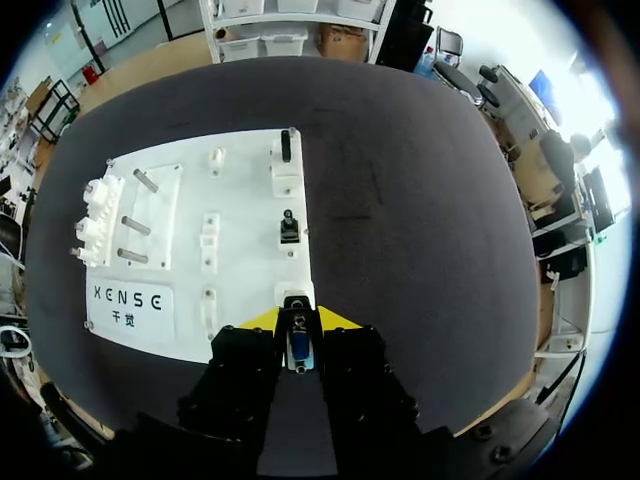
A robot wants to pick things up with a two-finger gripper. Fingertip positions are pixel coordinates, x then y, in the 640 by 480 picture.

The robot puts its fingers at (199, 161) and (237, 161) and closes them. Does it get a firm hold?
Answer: Yes

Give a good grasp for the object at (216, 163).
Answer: [[203, 162], [232, 161]]

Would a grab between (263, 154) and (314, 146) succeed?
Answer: Yes

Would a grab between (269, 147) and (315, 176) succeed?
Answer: Yes

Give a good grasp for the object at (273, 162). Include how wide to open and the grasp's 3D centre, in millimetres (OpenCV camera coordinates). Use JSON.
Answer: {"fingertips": [[267, 162], [315, 156]], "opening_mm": 47, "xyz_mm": [-16, -72, 196]}

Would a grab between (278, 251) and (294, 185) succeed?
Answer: No

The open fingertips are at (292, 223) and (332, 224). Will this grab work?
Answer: No

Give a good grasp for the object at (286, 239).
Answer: [[268, 233], [313, 236]]

